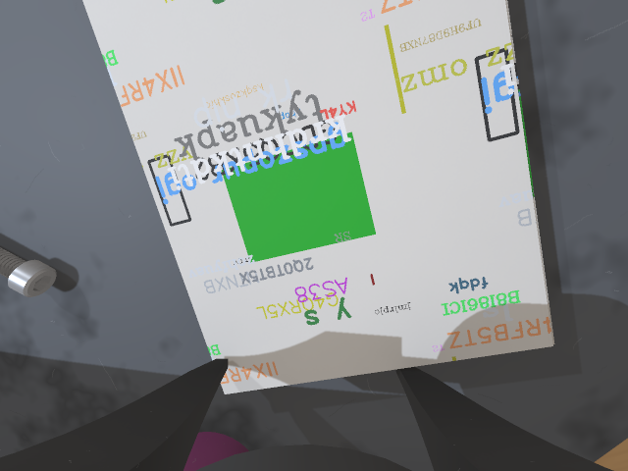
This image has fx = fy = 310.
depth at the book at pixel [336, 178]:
0.110 meters.
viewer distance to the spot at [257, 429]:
0.158 meters.
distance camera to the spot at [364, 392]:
0.145 meters.
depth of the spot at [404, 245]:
0.112 meters.
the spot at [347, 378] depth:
0.144 meters.
